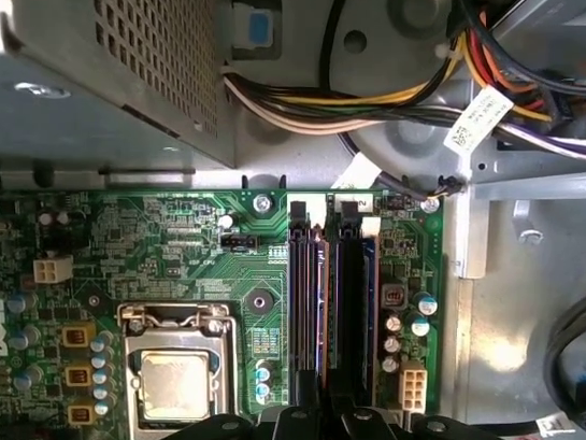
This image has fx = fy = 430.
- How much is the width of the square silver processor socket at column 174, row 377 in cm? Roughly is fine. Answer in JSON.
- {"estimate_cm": 3}
